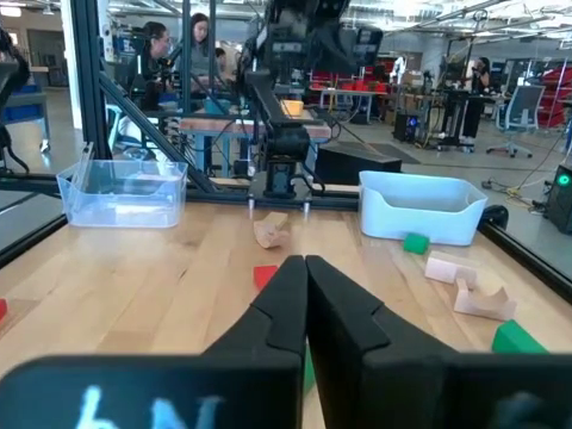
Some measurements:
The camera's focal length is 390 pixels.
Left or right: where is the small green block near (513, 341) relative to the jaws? Right.
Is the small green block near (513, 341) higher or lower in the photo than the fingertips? Lower.
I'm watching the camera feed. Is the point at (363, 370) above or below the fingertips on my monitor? Below.
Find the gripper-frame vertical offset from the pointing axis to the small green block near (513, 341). 19.1 cm down.
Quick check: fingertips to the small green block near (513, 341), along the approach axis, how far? 20.5 cm.
